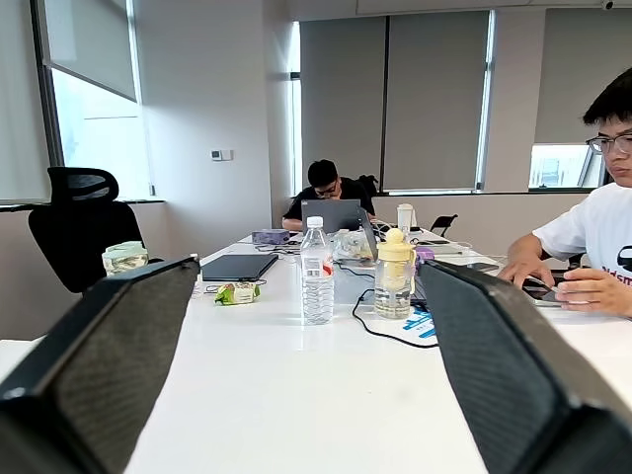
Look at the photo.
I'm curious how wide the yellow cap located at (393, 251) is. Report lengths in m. 0.072
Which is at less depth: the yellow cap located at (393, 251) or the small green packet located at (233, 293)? yellow cap
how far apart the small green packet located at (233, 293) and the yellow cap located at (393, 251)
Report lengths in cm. 40.6
